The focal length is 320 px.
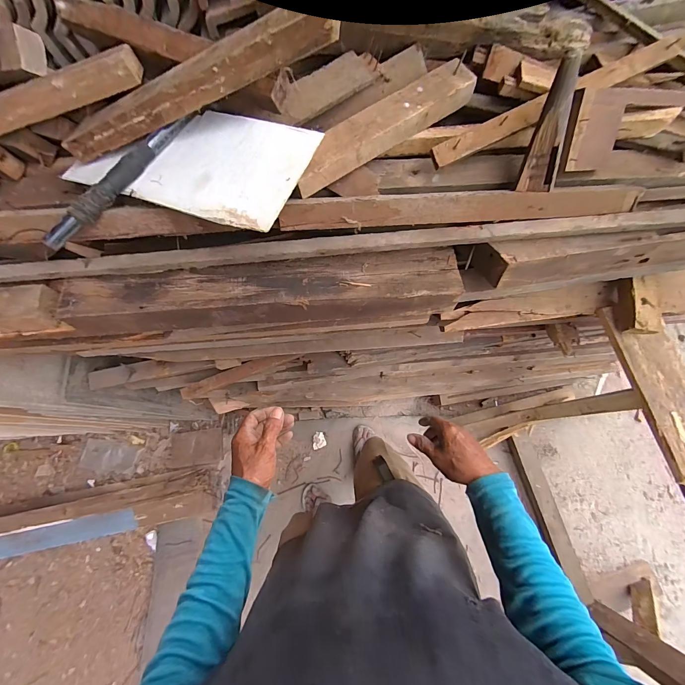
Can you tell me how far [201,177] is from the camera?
1.523ft

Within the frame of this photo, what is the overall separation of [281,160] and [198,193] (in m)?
0.13

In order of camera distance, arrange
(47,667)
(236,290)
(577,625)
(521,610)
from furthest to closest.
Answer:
(47,667), (236,290), (521,610), (577,625)

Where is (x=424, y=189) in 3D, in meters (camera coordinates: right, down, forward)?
(0.144, -0.268, 0.568)

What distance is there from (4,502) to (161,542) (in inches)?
25.30

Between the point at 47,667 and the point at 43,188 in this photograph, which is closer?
the point at 43,188

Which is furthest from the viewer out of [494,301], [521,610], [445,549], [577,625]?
[494,301]

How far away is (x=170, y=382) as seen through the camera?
97.0cm

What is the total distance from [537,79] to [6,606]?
84.37 inches

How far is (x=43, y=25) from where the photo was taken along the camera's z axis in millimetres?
608

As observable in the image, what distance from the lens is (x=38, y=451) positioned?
131.2 cm

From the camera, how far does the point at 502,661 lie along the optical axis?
211 mm

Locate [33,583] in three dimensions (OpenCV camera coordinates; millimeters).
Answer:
(-1128, 878, 1182)

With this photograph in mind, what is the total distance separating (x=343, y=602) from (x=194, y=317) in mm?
501

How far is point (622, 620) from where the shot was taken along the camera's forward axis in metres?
1.07

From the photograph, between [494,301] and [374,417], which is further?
[374,417]

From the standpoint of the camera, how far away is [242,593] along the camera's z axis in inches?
15.73

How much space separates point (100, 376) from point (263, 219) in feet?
2.65

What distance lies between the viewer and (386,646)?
20.4cm

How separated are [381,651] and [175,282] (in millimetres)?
577

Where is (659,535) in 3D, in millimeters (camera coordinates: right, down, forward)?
(1312, 799, 1343)

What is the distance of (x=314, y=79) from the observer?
1.781ft

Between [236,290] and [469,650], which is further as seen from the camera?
[236,290]
